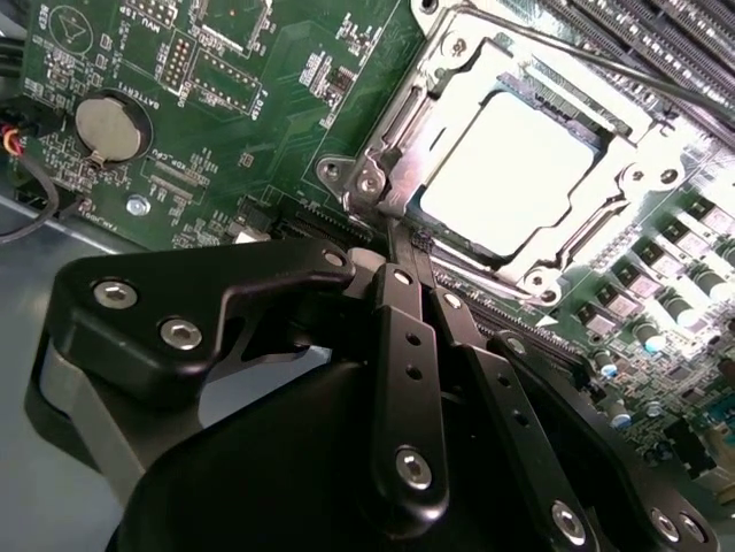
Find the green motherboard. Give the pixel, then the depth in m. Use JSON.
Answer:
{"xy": [231, 128], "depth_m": 0.144}

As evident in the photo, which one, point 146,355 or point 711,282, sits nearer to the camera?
point 146,355

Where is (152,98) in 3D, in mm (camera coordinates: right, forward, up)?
(-66, 140, 54)

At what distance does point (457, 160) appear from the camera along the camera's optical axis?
138mm

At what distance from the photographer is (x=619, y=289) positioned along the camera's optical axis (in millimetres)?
168

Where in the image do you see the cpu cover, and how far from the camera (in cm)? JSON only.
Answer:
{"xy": [416, 125], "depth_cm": 13.5}

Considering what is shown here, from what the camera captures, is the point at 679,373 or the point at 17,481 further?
the point at 17,481

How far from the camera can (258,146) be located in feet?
0.481

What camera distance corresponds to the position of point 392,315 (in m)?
0.096

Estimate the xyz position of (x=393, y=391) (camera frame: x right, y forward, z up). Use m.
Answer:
(0.005, 0.075, -0.020)

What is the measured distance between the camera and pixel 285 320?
4.20 inches

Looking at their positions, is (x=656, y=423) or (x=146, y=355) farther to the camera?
(x=656, y=423)

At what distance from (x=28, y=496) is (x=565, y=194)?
301 millimetres

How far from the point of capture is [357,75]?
0.440ft

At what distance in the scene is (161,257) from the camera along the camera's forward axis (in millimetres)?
84

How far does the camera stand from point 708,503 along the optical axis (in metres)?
0.195

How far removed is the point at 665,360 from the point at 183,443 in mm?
196

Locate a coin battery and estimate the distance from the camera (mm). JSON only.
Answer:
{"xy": [110, 128], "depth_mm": 139}

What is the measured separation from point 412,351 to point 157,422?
0.046 meters

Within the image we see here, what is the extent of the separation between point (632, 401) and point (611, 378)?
0.020 m

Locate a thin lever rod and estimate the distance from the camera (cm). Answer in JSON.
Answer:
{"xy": [605, 64], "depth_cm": 12.6}
